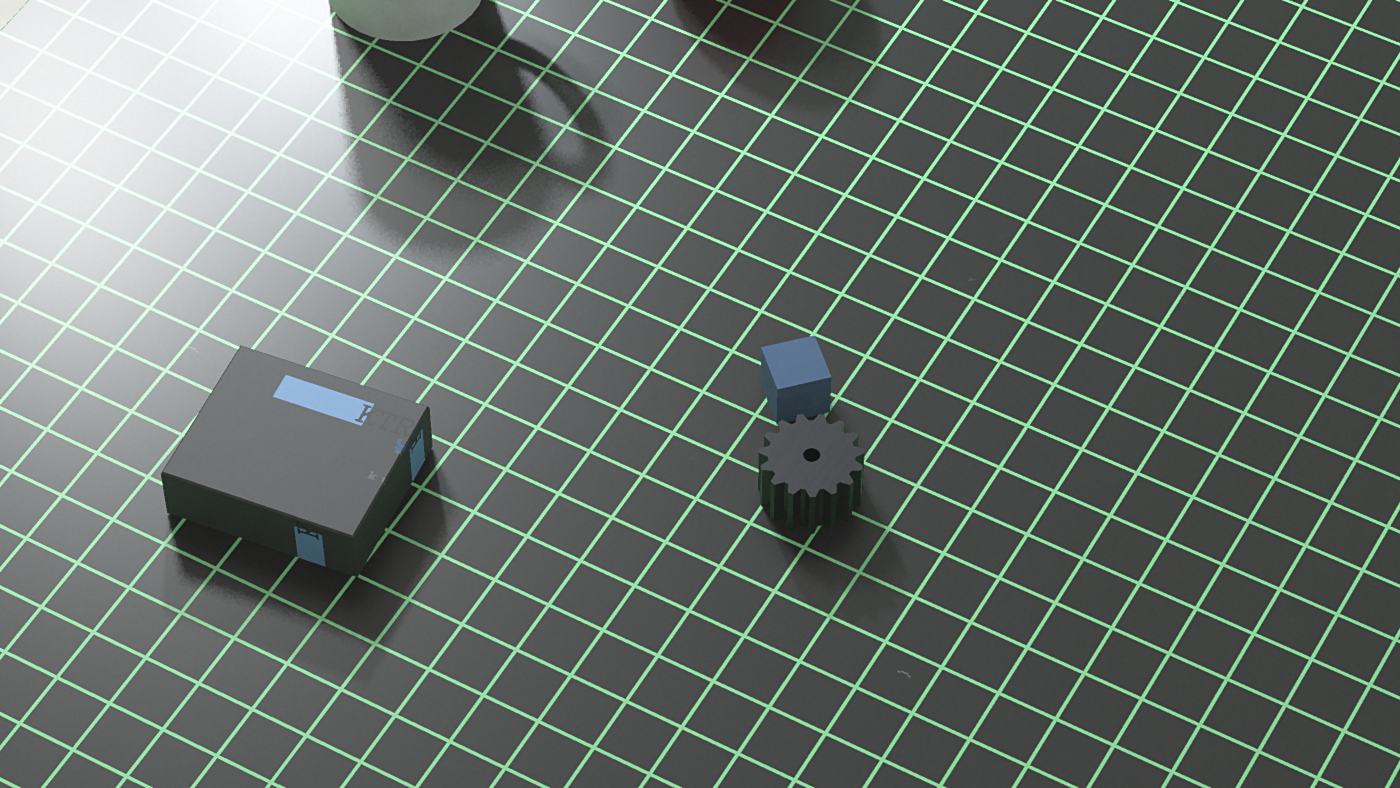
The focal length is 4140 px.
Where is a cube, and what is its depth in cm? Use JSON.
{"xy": [795, 379], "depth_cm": 163.7}
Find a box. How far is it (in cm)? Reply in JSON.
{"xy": [297, 460], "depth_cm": 160.6}
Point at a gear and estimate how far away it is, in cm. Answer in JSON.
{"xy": [811, 473], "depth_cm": 160.6}
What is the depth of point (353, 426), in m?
1.616
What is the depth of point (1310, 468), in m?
1.638
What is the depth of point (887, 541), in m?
1.615
